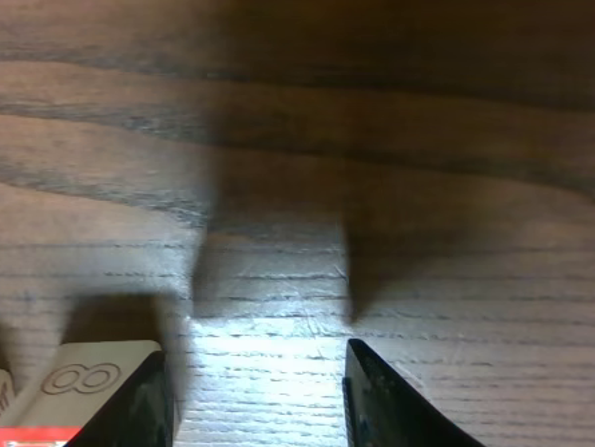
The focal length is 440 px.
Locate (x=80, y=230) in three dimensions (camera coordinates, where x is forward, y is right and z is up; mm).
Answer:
(101, -53, -2)

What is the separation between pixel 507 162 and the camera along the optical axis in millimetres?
94

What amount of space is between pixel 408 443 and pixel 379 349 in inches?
1.85

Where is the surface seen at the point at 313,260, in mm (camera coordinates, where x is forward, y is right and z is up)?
(102, 3, -9)

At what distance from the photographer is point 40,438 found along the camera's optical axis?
3.33 inches

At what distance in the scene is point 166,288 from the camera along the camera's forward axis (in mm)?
105

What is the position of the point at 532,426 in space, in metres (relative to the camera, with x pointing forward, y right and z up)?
(0.116, 0.059, -0.051)

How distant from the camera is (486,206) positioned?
0.097 m

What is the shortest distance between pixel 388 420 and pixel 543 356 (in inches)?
2.27

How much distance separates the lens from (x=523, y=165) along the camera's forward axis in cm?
9.4

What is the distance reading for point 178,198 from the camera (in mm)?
97

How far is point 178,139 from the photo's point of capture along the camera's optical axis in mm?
93

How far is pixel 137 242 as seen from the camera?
10.2 cm

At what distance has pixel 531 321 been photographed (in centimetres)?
10.6

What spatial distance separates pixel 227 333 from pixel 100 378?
32 mm

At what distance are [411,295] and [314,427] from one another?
47 millimetres

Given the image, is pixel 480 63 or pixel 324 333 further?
pixel 324 333

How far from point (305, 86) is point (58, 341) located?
93 mm

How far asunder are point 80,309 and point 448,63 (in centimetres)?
10.3
